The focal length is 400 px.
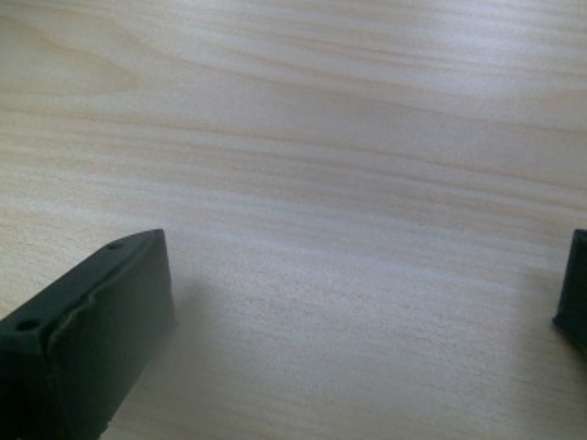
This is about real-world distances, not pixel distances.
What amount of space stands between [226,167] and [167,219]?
2.3 centimetres

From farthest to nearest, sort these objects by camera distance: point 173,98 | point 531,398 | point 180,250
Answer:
point 173,98
point 180,250
point 531,398

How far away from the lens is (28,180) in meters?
0.128

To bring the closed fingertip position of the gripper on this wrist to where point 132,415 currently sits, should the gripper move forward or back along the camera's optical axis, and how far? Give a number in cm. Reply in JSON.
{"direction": "back", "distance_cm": 2.2}

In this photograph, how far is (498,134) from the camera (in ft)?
0.399

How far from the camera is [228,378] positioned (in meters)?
0.099

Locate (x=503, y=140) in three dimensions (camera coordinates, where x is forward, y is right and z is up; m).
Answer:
(0.121, 0.067, 0.025)

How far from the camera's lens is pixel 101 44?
0.498 feet

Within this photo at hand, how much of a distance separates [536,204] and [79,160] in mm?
139

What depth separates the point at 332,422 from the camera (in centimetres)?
9.2

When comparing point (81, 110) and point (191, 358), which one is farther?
point (81, 110)

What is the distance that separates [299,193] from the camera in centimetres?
11.7

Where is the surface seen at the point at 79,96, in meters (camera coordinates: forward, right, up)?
(0.142, -0.072, 0.042)

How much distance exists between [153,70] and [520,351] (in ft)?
0.475

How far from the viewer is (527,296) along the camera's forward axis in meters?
0.100

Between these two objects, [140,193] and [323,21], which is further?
[323,21]

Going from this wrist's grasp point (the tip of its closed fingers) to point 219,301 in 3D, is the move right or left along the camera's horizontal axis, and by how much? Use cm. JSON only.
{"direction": "left", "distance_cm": 3.8}

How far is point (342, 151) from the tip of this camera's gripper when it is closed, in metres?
0.030

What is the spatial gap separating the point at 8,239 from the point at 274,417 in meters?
0.090

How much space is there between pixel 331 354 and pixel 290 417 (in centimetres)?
1.7

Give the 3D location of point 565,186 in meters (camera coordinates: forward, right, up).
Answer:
(0.112, 0.082, 0.010)

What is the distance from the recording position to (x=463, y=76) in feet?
0.436

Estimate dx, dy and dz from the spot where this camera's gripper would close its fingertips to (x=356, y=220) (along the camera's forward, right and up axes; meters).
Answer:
(0.002, -0.001, 0.006)

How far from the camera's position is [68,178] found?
127 mm

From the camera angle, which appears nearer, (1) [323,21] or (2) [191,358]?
(2) [191,358]

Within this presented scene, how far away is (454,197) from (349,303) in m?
0.044

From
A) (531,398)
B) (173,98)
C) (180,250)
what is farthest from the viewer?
(173,98)
